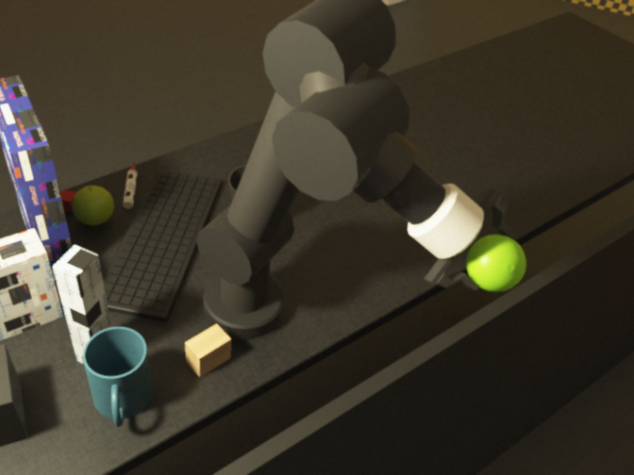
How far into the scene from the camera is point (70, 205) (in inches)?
47.81

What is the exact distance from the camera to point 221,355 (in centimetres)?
101.0

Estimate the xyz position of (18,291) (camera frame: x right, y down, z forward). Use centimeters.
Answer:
(-44.3, 8.1, 96.7)

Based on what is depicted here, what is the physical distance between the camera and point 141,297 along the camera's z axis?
1080mm

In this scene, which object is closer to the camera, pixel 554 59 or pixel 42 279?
pixel 42 279

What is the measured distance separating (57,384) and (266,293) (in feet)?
1.128

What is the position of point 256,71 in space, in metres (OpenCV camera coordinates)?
(-0.254, -0.693, 2.764)

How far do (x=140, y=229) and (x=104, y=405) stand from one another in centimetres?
37.0

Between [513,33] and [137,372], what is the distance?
1497 millimetres

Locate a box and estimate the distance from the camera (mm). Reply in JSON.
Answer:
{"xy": [15, 283], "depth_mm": 954}

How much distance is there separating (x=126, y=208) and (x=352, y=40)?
28.34 inches

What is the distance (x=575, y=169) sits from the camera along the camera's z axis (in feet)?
4.848

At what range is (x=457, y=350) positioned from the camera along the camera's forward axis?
896 mm

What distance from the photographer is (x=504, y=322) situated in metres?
0.951

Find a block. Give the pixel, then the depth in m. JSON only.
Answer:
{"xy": [208, 350], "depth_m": 0.982}

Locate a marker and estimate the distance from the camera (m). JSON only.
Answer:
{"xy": [130, 188], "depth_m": 1.263}

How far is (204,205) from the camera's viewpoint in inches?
49.21

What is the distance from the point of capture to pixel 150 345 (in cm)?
103.6
